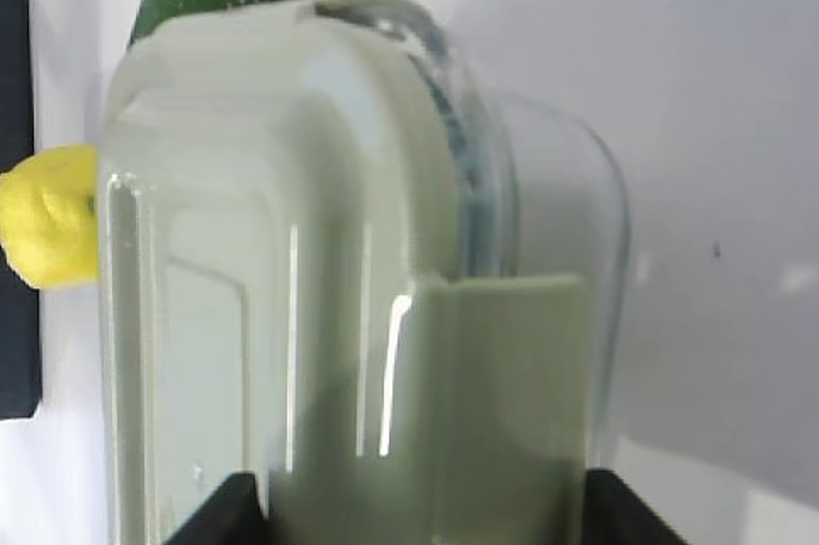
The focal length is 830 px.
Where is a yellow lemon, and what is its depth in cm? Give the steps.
Position in the image: (41, 202)
Edge pixels: (44, 151), (44, 287)
Size in the image = 287 − 151 = 136 px
True size ≈ 4.5 cm
Distance = focal length × true size / size in the image = 830 × 4.5 / 136 = 27.5 cm
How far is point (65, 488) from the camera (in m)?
0.420
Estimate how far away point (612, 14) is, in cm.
13.5
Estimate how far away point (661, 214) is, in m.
0.132
